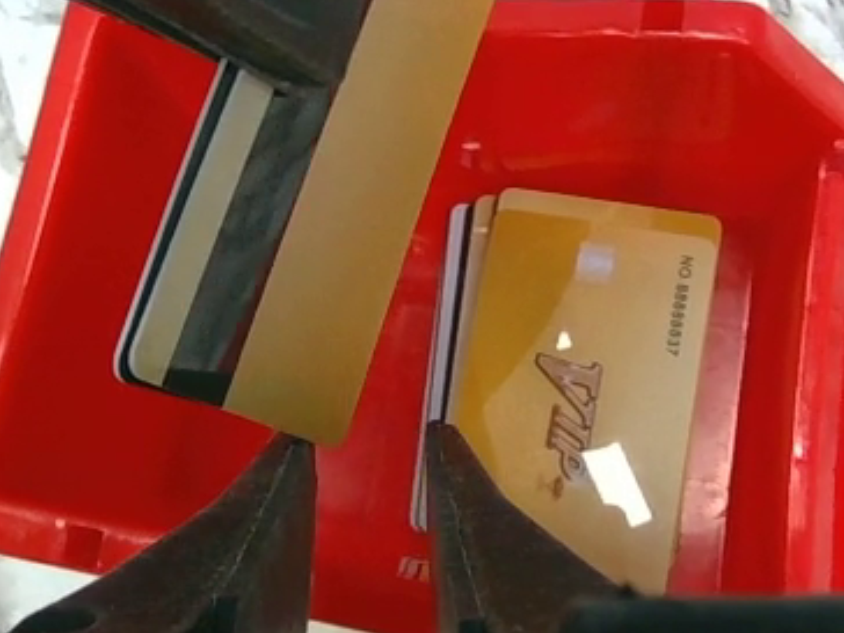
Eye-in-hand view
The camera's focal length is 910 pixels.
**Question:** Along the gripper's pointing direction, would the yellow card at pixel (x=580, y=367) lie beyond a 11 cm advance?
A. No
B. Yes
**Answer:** A

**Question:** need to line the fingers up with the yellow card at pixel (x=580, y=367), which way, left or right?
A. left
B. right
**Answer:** B

